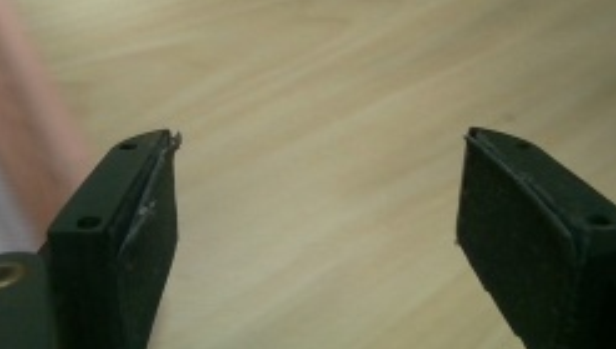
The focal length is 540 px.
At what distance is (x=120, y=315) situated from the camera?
7.0 cm

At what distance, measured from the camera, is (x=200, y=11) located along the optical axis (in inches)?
10.19

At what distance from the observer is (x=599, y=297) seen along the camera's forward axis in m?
0.072

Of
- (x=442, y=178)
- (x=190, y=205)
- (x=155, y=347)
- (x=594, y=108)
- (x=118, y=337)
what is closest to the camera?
(x=118, y=337)

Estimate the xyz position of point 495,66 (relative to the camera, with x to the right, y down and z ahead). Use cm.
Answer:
(9.8, -5.8, 29.0)

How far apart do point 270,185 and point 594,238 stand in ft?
0.519

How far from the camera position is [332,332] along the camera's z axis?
0.644 ft

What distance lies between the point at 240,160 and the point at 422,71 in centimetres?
11.0

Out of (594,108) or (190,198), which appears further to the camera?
(594,108)

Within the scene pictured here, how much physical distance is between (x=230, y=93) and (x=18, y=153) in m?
0.090

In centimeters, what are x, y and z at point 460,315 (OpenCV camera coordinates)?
(5.6, 5.2, 21.2)

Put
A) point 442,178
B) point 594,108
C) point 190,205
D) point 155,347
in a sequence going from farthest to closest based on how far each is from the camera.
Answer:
point 594,108 → point 442,178 → point 190,205 → point 155,347

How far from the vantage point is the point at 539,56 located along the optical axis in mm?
303

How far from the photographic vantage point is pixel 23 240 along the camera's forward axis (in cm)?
18.1

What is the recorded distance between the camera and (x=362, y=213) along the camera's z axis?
224 millimetres

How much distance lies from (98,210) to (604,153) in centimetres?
26.8

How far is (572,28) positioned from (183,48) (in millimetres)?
228

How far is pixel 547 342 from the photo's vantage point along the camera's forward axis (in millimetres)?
77

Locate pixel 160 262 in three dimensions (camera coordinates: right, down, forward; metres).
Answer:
(-0.024, 0.014, 0.088)

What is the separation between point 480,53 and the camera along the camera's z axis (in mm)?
292

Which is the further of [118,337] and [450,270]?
[450,270]

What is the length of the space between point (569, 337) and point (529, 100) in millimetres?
230

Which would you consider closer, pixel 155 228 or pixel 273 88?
pixel 155 228
